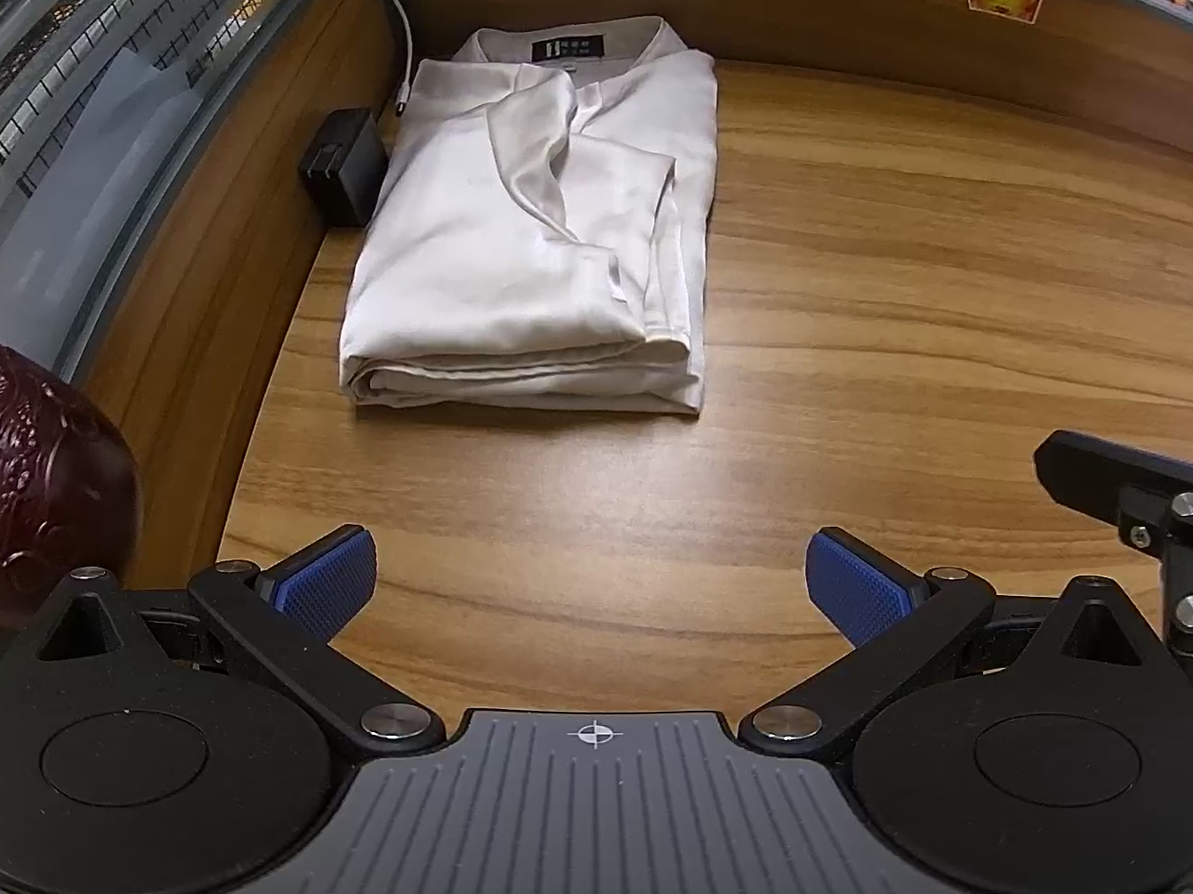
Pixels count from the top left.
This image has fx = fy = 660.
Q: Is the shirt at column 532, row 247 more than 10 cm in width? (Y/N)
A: Y
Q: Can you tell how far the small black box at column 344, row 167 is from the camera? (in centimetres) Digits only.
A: 34.0
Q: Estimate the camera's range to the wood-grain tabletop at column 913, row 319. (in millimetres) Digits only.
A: 328
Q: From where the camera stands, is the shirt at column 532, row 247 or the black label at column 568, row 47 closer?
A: shirt
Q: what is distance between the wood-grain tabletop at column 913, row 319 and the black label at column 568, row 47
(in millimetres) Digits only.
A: 269
